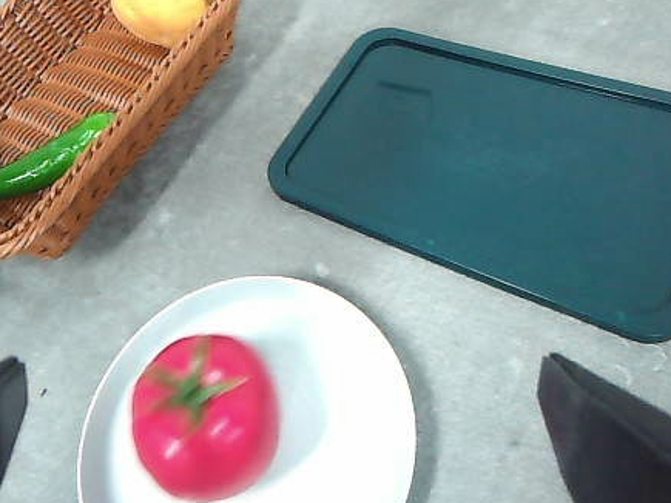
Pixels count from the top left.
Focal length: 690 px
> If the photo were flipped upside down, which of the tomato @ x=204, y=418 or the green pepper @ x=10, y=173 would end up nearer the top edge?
The tomato.
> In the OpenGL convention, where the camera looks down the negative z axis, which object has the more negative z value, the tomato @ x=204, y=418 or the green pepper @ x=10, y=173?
The green pepper.
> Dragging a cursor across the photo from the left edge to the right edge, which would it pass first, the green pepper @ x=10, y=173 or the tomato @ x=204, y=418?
The green pepper.
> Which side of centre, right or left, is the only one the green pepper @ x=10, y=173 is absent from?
Right.
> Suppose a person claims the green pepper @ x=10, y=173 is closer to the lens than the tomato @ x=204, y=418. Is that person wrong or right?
Wrong.
